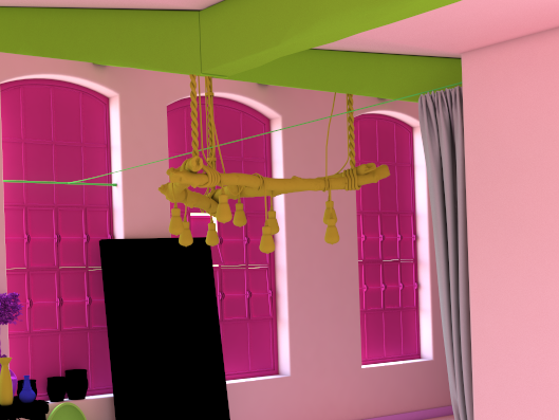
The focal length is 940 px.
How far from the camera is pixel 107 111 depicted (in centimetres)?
912

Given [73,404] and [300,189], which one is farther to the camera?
[73,404]

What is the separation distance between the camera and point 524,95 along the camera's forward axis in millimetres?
4856

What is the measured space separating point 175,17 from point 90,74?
15.7ft

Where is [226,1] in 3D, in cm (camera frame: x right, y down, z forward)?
(-22, -85, 393)

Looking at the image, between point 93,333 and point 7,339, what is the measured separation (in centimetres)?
101

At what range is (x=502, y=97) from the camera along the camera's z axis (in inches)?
195

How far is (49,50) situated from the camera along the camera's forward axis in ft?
16.9

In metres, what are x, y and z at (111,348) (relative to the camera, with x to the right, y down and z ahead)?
(-1.55, 1.28, 8.49)

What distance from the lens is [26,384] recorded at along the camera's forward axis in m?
7.50

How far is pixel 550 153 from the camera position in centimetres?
473

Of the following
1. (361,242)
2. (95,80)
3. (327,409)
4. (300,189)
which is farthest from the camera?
(361,242)

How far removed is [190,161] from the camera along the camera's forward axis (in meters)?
5.58

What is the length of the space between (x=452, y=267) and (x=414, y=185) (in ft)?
22.3

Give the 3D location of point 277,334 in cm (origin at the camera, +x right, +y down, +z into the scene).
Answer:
(-2, 138, 1031)

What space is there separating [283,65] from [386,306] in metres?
5.37

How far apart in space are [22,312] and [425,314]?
17.6 ft

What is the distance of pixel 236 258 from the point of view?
10046 millimetres

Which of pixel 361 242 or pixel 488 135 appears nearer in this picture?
pixel 488 135

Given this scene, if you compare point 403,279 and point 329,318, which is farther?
point 403,279

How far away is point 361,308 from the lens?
11217 mm

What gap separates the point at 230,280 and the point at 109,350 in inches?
73.6

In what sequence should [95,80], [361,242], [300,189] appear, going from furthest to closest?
[361,242] > [95,80] > [300,189]
